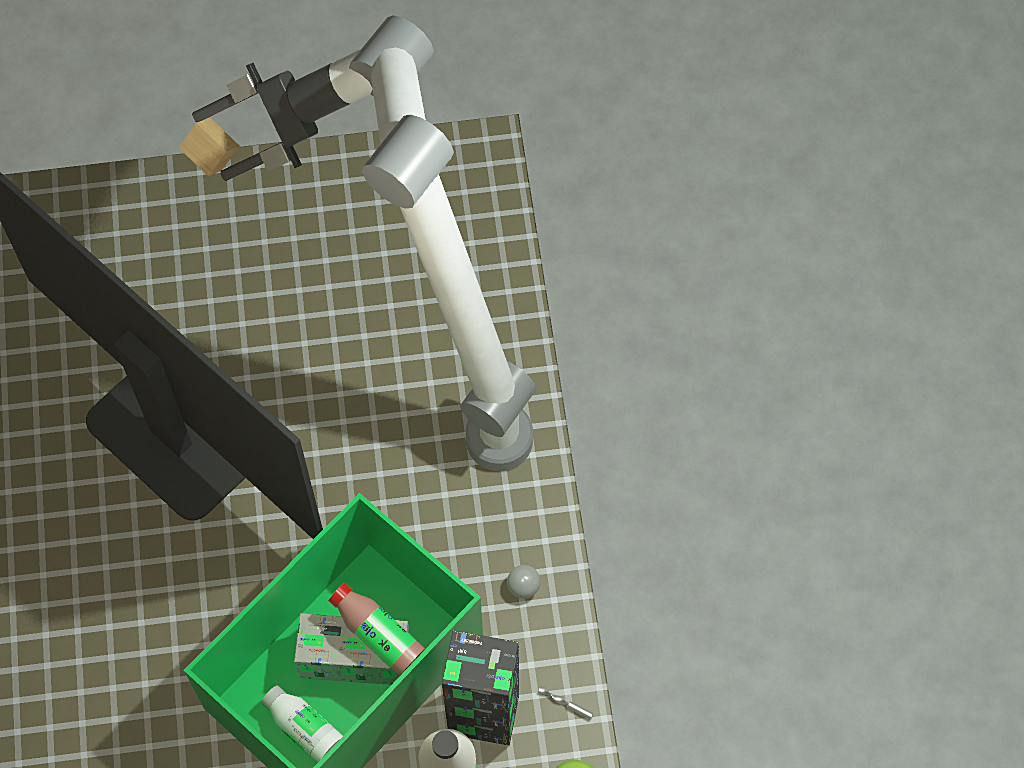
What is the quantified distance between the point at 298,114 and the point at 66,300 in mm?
455

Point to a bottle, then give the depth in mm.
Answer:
(376, 629), 2529 mm

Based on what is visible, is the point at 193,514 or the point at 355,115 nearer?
the point at 193,514

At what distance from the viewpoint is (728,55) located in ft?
13.477

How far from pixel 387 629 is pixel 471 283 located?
445 millimetres

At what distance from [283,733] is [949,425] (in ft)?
5.360

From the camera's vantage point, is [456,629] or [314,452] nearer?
[456,629]

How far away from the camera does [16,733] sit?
2613 millimetres

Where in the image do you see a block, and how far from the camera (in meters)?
(209, 146), 2.507 meters

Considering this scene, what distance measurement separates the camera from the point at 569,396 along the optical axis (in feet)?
12.510

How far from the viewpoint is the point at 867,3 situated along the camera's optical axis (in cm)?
415.5

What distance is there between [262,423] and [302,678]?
0.425 m

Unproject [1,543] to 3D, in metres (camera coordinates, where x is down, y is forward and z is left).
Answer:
(0.206, 2.715, 0.661)

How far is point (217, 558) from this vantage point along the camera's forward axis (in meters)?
2.705

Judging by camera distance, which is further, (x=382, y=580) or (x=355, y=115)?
(x=355, y=115)

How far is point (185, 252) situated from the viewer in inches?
113.64

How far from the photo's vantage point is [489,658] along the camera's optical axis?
7.910ft

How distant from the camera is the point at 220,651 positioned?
8.247 ft

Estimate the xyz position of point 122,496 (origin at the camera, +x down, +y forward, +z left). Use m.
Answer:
(0.147, 2.741, 0.509)
